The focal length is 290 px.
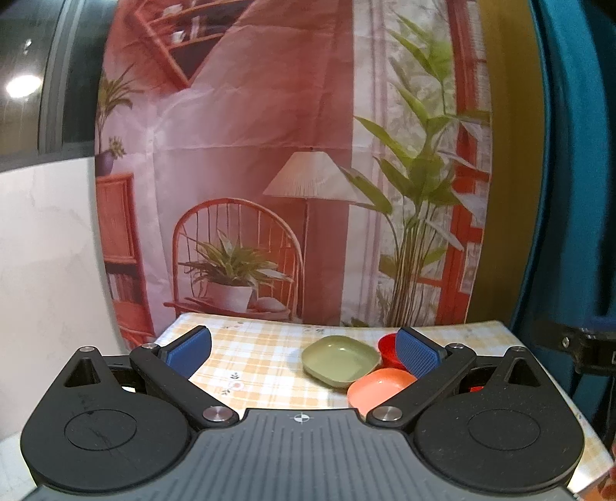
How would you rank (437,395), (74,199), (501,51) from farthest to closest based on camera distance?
(74,199), (501,51), (437,395)

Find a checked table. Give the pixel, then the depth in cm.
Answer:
(262, 358), 58.7 cm

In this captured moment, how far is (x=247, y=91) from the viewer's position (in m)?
0.650

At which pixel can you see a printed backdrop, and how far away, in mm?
[270, 154], 696 mm

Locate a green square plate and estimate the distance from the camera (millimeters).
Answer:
(339, 360), 578 millimeters

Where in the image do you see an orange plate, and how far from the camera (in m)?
(379, 387), 0.484 m

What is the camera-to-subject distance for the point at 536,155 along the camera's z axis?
602 mm

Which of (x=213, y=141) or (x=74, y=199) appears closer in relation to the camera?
(x=213, y=141)

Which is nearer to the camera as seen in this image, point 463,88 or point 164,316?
point 463,88

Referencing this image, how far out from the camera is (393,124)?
630 mm

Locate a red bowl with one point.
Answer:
[387,349]

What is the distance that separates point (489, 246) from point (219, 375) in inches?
29.77

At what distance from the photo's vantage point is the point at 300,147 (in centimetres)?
67.9

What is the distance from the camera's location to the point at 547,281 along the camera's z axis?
529 mm

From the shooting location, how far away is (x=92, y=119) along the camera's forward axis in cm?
90.1

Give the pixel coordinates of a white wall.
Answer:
(46, 251)

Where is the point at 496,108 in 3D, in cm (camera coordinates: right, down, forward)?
(53.9, -41.4, 57.8)

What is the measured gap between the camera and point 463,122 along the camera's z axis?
1.953ft

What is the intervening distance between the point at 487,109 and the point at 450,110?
120mm

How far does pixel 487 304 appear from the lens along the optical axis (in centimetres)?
74.1

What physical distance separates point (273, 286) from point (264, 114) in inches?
18.40

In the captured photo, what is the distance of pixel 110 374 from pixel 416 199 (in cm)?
72.7

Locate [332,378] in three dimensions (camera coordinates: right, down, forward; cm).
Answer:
(5.6, 21.8, 48.8)
